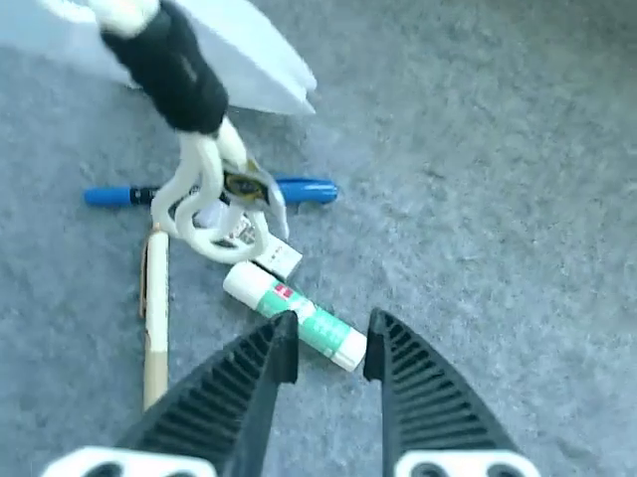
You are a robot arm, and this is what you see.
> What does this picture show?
It shows a gripper over a grey surface with a few stationery items and a white looped object on it.
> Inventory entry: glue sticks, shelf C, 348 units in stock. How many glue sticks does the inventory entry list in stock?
The entry lists 348 units in stock.
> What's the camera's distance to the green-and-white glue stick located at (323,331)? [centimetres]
~22.9 cm.
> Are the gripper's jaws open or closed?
Open, with a gap between them.
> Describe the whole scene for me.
Several small items lie close together on a mottled grey surface, including a blue marker, a beige pen, a small white block and a green-and-white glue stick. A whisk-like object with thick white loops and a black band is above them, near a translucent white sheet or bag at the top. Two dark ribbed gripper fingers reach in from the bottom.
